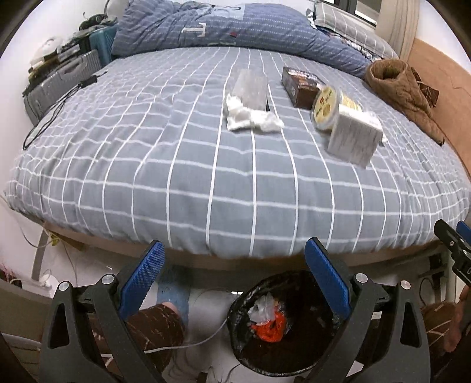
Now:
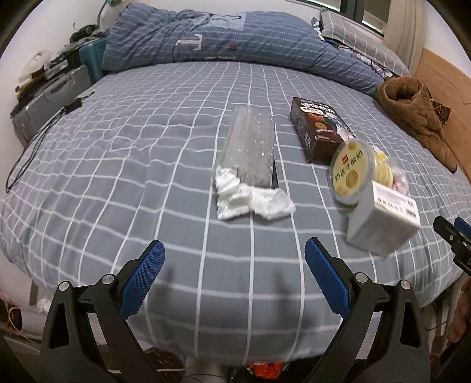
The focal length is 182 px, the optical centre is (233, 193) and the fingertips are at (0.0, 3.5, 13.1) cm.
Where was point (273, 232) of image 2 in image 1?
[268, 140]
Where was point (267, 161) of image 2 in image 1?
[262, 97]
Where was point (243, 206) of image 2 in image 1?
[245, 120]
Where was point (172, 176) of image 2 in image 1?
[192, 108]
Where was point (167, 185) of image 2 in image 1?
[188, 113]
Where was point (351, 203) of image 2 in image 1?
[328, 128]
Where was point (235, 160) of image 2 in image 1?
[240, 93]
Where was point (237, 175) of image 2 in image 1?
[241, 101]
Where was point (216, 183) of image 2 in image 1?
[226, 104]
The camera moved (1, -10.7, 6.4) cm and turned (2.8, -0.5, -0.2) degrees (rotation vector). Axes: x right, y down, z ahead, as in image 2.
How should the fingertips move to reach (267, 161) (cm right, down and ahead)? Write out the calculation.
In image 1: (262, 97)
Lens distortion: too large to triangulate
Depth ~ 21.6 cm
Right of the camera = (x - centre x) * depth / focal length = (267 - 233) * 21.6 / 182 = 4.0 cm
Down from the camera = (y - centre y) * depth / focal length = (161 - 193) * 21.6 / 182 = -3.8 cm
From the fingertips = (right, down, depth) - fingertips = (4.0, -3.8, 21.6) - (0.0, 3.5, 13.1) = (4.0, -7.3, 8.5) cm
Would the fingertips close on that exact spot? no
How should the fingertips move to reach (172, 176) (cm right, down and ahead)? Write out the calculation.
In image 1: (192, 108)
Lens distortion: too large to triangulate
Depth ~ 21.7 cm
Right of the camera ~ -7.7 cm
Down from the camera ~ -2.2 cm
From the fingertips = (right, down, depth) - fingertips = (-7.7, -2.2, 21.7) - (0.0, 3.5, 13.1) = (-7.7, -5.7, 8.6) cm
Would the fingertips close on that exact spot? no
